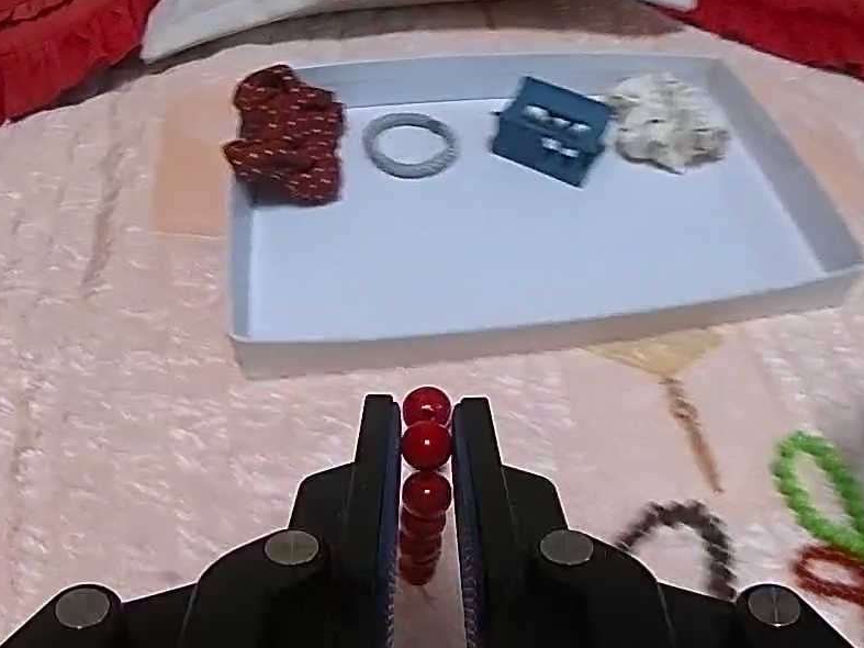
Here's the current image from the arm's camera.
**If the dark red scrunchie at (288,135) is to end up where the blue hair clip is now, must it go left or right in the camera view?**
right

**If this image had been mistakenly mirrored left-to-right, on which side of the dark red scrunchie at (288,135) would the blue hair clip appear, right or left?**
left

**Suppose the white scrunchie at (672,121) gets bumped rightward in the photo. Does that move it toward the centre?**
no

